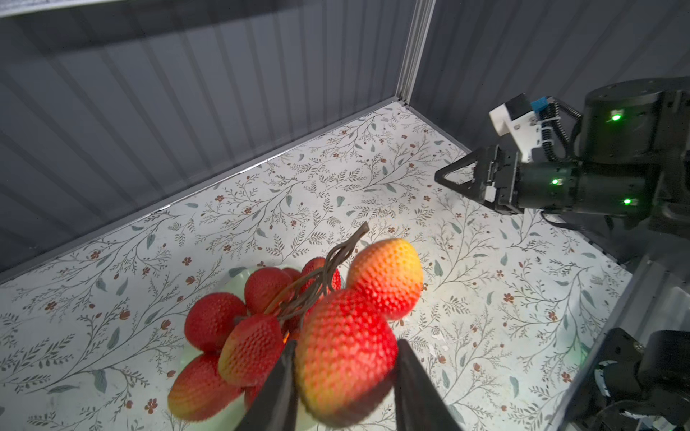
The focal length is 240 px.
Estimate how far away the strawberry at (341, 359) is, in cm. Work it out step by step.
Real span ≈ 3.3 cm
Opposite edges: (306, 318), (379, 403)
Span in the image = √((379 - 306)² + (403 - 318)²) = 112 px
Depth = focal length · real span / span in the image = 240 · 3.3 / 112 = 7.1 cm
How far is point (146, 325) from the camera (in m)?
0.405
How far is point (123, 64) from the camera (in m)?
0.381
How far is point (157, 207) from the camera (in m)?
0.544
